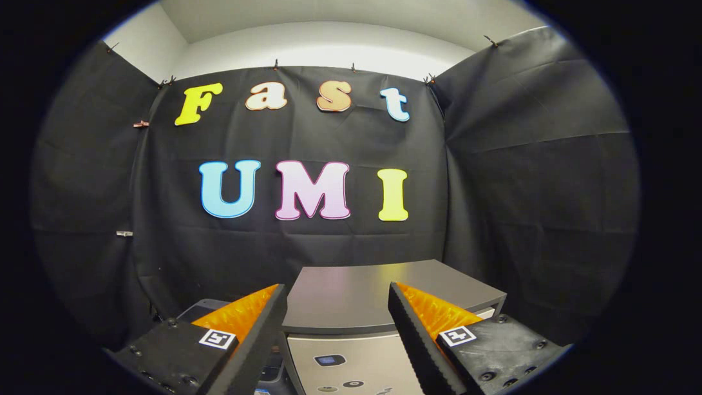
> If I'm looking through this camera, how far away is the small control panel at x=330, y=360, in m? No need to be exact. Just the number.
0.25
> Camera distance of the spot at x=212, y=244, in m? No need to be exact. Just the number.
0.82
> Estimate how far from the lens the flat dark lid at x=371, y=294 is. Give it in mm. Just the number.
362
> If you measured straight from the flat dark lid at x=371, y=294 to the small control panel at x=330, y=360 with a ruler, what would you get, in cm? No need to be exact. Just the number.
17
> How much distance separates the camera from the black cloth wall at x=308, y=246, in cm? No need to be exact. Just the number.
94
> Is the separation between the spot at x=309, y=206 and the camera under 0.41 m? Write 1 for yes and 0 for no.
0
